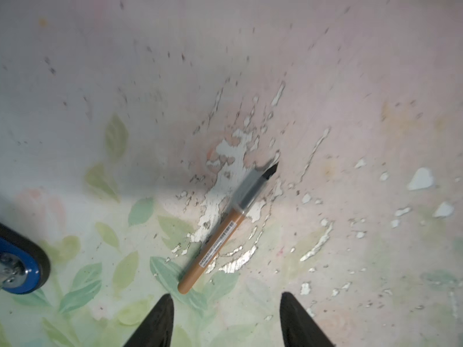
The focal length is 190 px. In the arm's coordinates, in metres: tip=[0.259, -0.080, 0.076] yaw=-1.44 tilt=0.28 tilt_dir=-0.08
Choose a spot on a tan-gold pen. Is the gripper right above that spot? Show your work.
Tan-gold pen: pixel (216, 237)
Going straight down, the gripper lands at: (219, 244)
Gap right in the image ≈ -0.002 m
Gap up in the image ≈ 0.005 m
Image right, in the arm's axes = (cos(yaw), sin(yaw)) = (cos(-1.44), sin(-1.44)) = (0.130, -0.991)
Image up, in the arm's axes = (-sin(yaw), cos(yaw)) = (0.991, 0.130)
Move = gap right × image right + gap up × image up = -0.002 × (0.130, -0.991) + 0.005 × (0.991, 0.130) = (0.005, 0.003) m
Goal = tip + move = (0.259, -0.080) + (0.005, 0.003) = (0.264, -0.077) m
Distance to move = √(0.005² + 0.003²) = 0.006 m
Lined up (within 0.02 m)? 0.006 < 0.02, so yes
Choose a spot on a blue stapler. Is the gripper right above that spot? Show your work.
Blue stapler: pixel (0, 255)
Going straight down, the gripper lands at: (219, 244)
Gap right in the image ≈ -0.168 m
Gap up in the image ≈ -0.005 m
Image right, in the arm's axes = (cos(yaw), sin(yaw)) = (cos(-1.44), sin(-1.44)) = (0.130, -0.991)
Image up, in the arm's axes = (-sin(yaw), cos(yaw)) = (0.991, 0.130)
Move = gap right × image right + gap up × image up = -0.168 × (0.130, -0.991) + (-0.005) × (0.991, 0.130) = (-0.027, 0.166) m
Goal = tip + move = (0.259, -0.080) + (-0.027, 0.166) = (0.232, 0.086) m
Distance to move = √((-0.027)² + 0.166²) = 0.168 m
Lined up (within 0.02 m)? 0.168 ≥ 0.02, so no
